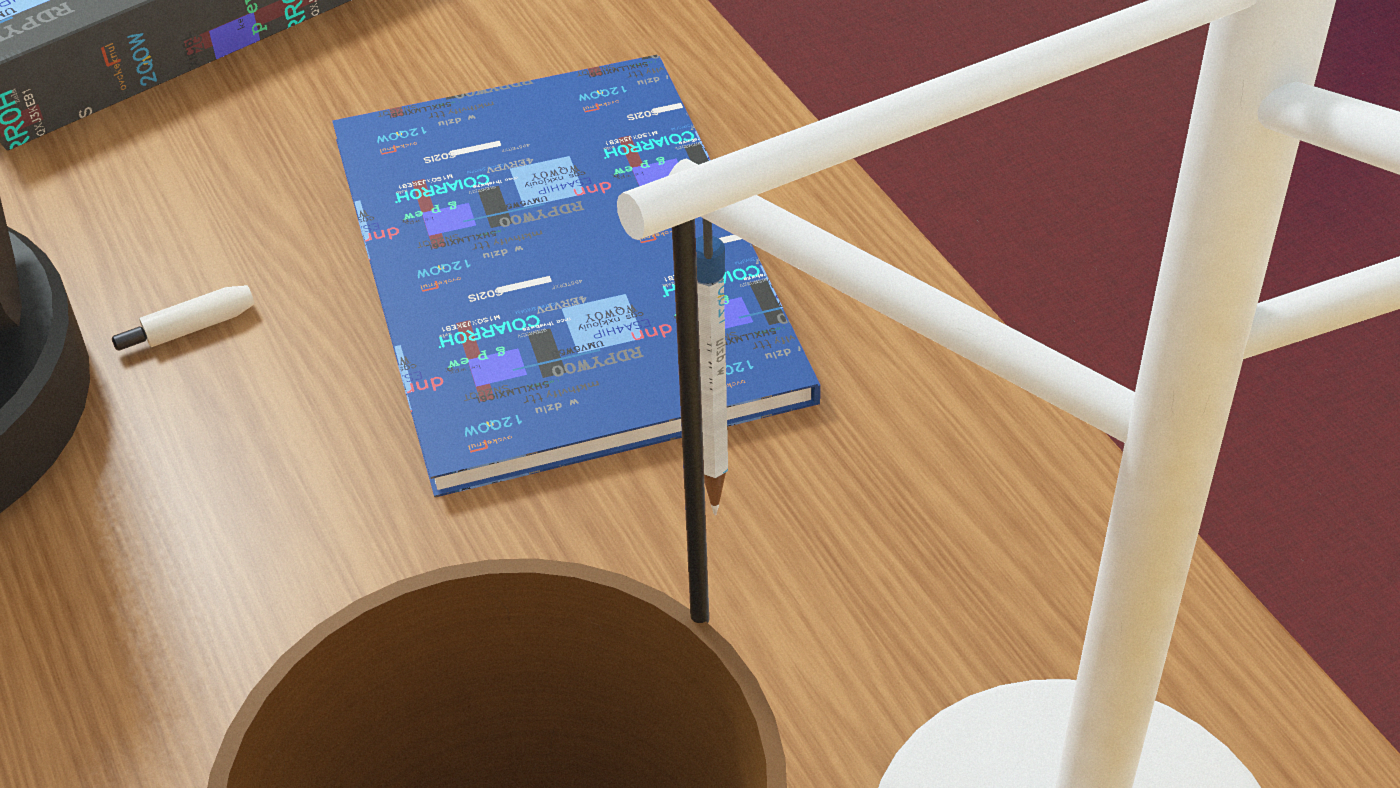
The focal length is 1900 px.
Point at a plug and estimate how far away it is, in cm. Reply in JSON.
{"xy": [187, 317], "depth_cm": 64.5}
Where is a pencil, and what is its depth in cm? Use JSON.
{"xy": [713, 366], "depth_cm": 46.0}
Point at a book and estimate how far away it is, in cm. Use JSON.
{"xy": [547, 274], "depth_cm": 65.4}
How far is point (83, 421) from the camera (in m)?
0.62
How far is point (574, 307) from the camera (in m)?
0.64
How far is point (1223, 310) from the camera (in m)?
0.34
